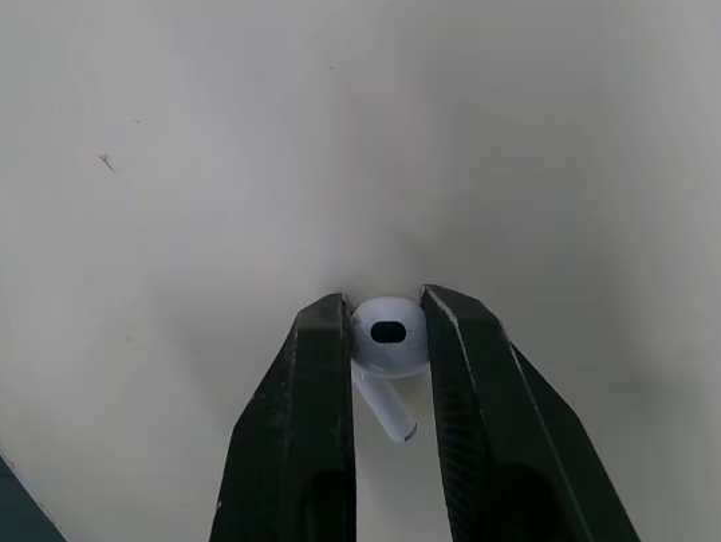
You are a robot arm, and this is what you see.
What is the depth value of the point at (304, 273)?
=> Roughly 0.102 metres
What's the depth to the point at (504, 14)?
=> Roughly 0.089 metres
does the camera sit more than 0.06 metres from the point at (181, 165)
Reply YES or NO.
=> YES
